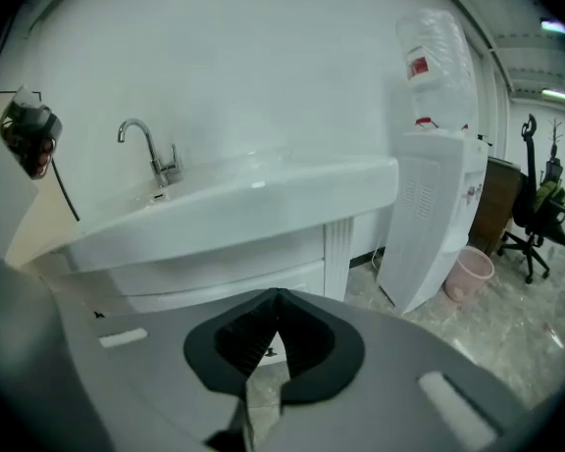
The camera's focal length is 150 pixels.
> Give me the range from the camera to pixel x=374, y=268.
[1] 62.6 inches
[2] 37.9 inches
[2] 37.9 inches
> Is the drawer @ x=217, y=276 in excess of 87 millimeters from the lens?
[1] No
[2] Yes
[2] Yes
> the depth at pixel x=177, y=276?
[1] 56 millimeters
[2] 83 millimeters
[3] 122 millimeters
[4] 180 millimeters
[4] 180 millimeters
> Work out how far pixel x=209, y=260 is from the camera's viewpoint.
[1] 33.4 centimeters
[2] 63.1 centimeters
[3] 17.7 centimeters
[3] 17.7 centimeters
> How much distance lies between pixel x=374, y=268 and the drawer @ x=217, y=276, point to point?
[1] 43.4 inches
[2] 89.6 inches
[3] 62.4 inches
[1] 43.4 inches
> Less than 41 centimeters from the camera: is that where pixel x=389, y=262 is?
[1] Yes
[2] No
[2] No
